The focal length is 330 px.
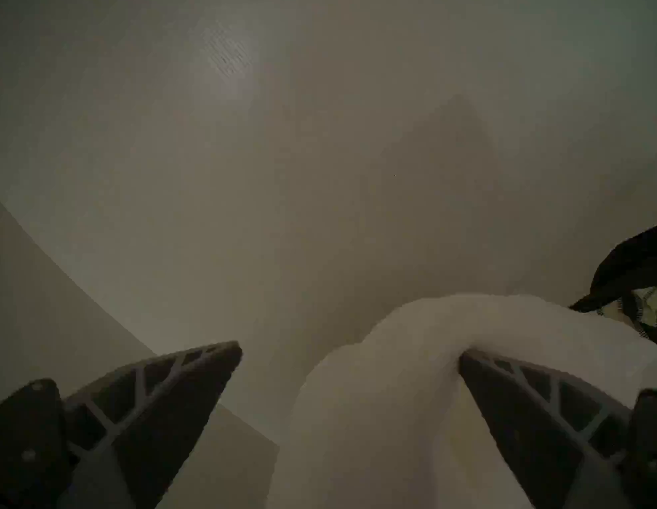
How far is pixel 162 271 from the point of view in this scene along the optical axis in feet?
1.21

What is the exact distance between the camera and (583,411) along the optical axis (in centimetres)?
6.3

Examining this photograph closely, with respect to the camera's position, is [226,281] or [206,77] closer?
[206,77]

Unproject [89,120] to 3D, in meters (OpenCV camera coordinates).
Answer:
(-0.253, -0.142, 0.312)

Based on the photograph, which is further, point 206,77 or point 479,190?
point 479,190

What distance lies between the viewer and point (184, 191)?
34.6 centimetres

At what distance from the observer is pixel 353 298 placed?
406 millimetres

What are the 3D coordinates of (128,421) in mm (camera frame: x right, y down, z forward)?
(-42, 35, 62)

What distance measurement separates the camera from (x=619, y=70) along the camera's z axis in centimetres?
35.8

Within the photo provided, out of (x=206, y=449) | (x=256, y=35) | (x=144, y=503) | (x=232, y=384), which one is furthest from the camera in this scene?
(x=232, y=384)

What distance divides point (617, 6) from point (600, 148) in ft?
0.72

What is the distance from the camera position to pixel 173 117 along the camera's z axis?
1.061 ft

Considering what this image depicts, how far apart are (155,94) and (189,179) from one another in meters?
0.09

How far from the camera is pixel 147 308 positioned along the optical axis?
378 mm

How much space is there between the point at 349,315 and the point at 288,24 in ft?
1.10

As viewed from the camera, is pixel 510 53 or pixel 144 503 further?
pixel 510 53

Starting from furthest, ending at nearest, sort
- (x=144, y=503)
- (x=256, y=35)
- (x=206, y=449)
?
(x=206, y=449) → (x=256, y=35) → (x=144, y=503)

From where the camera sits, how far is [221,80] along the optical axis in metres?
0.32

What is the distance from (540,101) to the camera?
0.36m

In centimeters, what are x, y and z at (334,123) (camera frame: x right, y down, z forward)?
(0.6, -14.2, 34.4)

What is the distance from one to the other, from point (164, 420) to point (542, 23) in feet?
1.69

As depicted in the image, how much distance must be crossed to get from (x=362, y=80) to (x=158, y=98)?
0.21 meters

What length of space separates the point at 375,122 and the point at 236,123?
0.490 feet
